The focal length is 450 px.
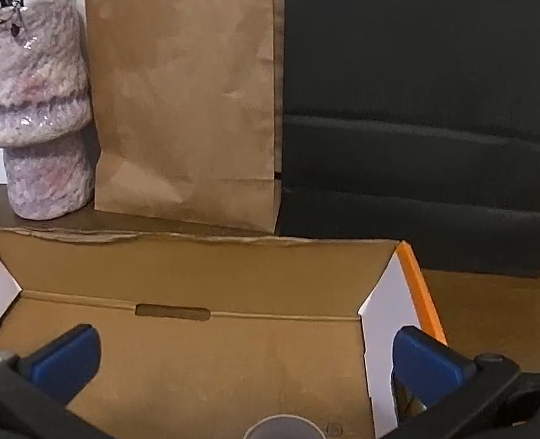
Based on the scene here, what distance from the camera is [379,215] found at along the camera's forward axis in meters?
0.38

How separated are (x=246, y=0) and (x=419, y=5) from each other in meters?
0.16

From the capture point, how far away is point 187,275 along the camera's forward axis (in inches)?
12.53

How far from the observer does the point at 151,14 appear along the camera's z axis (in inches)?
15.40

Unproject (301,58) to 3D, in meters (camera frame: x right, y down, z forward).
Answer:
(0.025, -0.126, 0.336)

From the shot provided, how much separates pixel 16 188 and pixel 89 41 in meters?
0.18

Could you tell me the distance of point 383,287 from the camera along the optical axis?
298 millimetres

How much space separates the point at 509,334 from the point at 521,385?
271 millimetres

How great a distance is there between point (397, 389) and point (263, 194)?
246mm

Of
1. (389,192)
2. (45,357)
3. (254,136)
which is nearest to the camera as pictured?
(45,357)

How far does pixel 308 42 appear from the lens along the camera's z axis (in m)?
0.33

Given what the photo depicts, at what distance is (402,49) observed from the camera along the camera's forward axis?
1.037ft

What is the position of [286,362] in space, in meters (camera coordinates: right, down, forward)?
(0.012, 0.096, 0.291)

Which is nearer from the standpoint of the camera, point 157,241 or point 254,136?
point 157,241

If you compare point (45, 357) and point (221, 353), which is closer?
point (45, 357)

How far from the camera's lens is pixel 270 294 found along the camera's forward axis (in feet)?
1.05

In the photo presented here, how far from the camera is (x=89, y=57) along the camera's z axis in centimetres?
43.5

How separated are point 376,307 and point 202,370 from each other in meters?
0.12

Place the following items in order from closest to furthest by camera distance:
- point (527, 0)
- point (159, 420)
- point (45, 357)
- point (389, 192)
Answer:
point (45, 357) < point (159, 420) < point (527, 0) < point (389, 192)

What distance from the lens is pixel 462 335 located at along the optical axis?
31.0cm

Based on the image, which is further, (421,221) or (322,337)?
(421,221)

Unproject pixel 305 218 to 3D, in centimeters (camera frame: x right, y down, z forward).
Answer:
(3.2, -0.1, 39.5)

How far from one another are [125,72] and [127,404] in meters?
0.32
